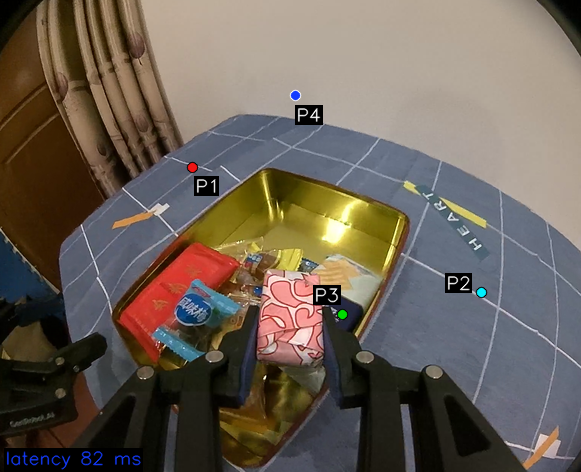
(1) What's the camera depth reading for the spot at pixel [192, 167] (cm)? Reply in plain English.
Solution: The depth at the spot at pixel [192, 167] is 40.9 cm.
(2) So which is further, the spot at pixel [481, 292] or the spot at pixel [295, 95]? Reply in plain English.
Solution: Comparing the spot at pixel [295, 95] and the spot at pixel [481, 292], the more distant object is the spot at pixel [295, 95].
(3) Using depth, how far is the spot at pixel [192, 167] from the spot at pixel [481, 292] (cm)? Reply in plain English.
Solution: Taking depth into account, the spot at pixel [192, 167] and the spot at pixel [481, 292] are 49.3 cm apart.
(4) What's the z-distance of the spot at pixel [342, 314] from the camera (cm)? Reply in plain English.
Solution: The spot at pixel [342, 314] lies at roughly 15.2 cm from the camera.
